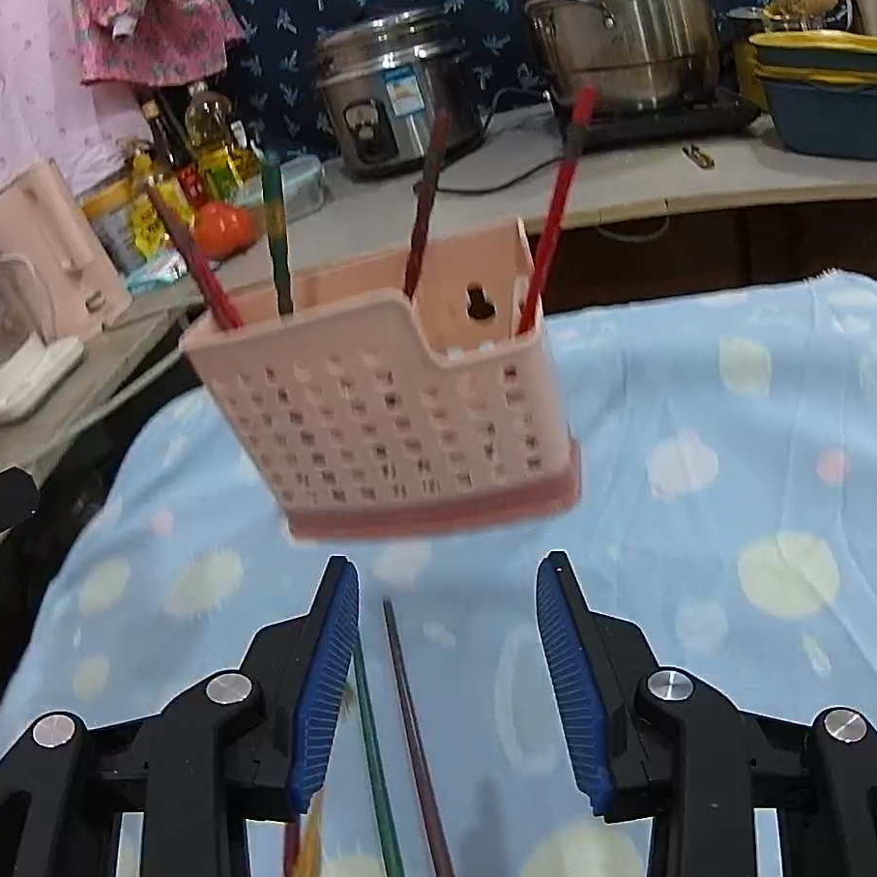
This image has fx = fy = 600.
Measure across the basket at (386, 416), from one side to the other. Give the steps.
True size ~ 15.8 cm
Opposite edges: (346, 261), (414, 534)
Size in pixels = sqrt((414 - 346)**2 + (534 - 261)**2) = 281 px
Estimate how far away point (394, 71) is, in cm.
78.2
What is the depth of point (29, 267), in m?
0.59
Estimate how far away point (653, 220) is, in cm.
66.9
